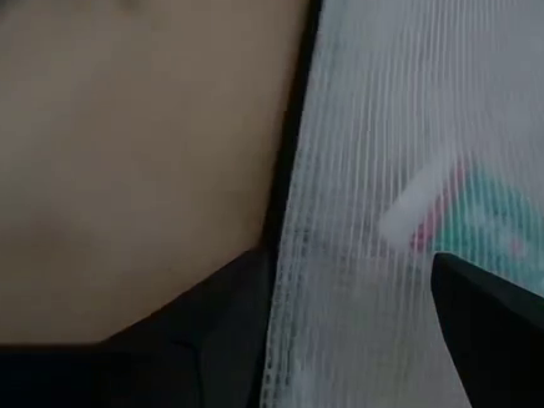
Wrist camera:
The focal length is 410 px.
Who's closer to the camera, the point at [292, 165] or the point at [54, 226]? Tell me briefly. Closer: the point at [54, 226]
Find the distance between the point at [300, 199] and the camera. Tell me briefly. Looks like 13.4 cm.
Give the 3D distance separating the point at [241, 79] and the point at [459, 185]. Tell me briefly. roughly 9.2 cm
